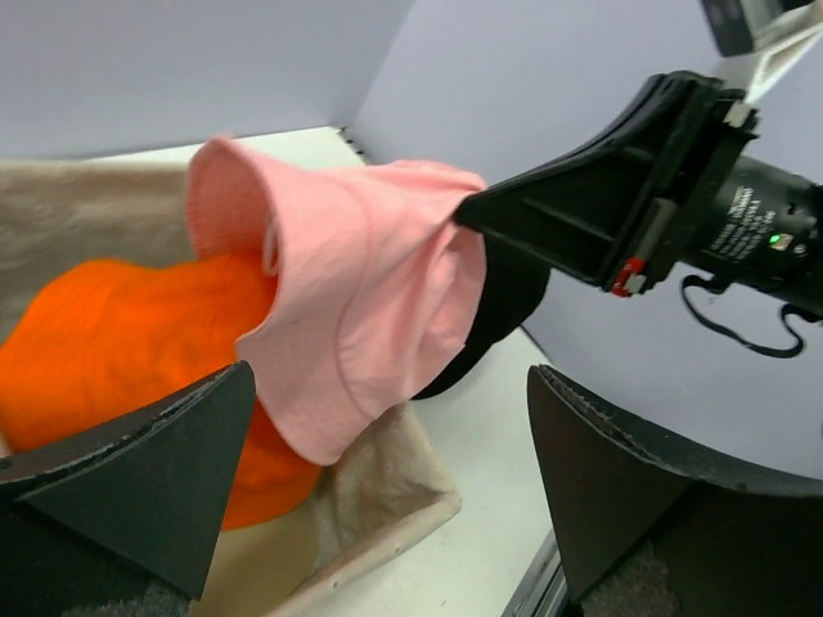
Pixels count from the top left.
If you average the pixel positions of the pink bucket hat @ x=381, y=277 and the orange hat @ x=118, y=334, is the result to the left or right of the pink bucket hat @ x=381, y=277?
left
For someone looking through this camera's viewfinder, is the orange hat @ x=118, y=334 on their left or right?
left
